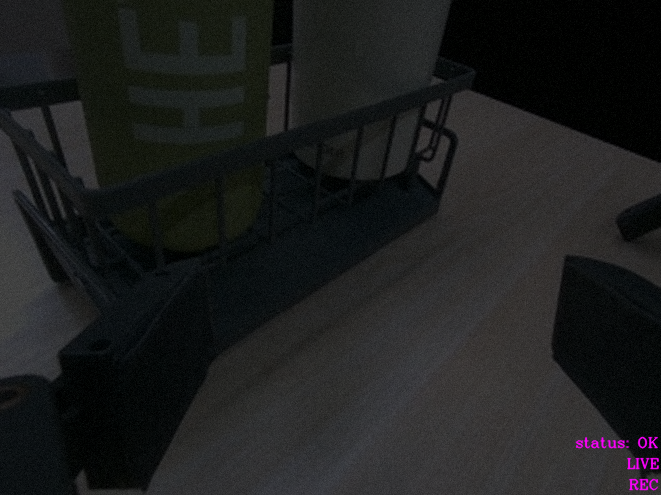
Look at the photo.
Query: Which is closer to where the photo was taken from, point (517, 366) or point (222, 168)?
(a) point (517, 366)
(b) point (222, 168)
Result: (b)
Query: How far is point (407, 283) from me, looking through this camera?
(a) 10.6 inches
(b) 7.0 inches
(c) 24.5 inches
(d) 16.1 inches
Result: (a)
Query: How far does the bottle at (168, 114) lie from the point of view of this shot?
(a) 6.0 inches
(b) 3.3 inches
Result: (a)
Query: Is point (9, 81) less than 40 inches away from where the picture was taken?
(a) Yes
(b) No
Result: (b)
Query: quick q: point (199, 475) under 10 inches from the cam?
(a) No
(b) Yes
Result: (b)
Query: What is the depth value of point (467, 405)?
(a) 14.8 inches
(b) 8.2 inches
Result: (b)
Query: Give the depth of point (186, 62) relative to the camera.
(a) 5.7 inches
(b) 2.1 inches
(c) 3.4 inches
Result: (a)
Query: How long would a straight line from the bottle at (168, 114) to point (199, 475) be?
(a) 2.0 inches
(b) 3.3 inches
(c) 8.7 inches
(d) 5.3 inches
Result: (d)
